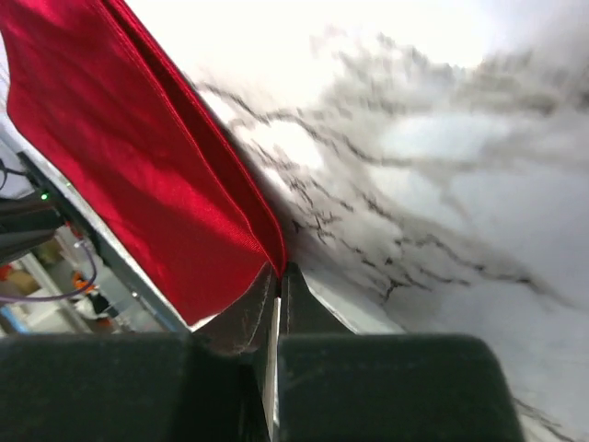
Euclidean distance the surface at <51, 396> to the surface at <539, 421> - 127 mm
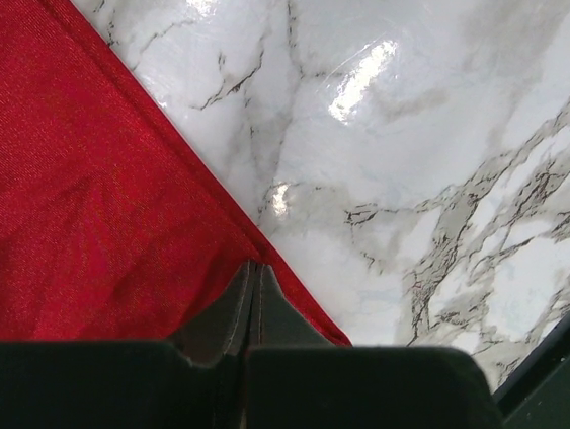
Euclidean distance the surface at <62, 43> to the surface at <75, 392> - 125 mm
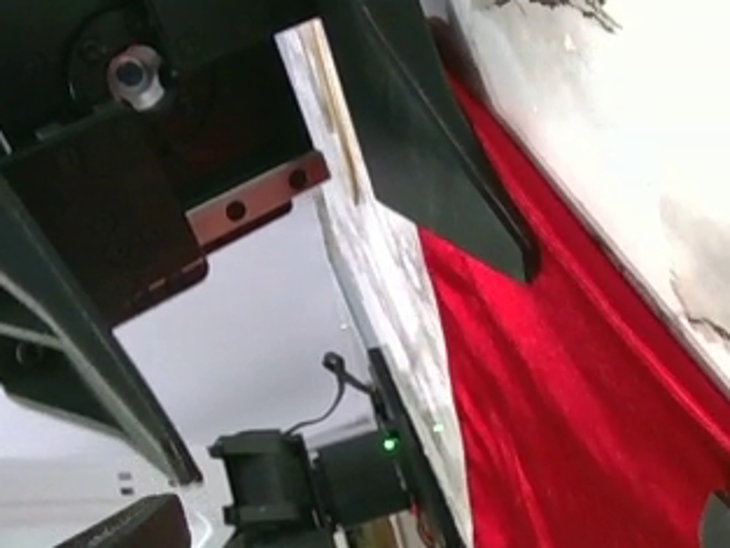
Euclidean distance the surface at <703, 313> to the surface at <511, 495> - 177 mm
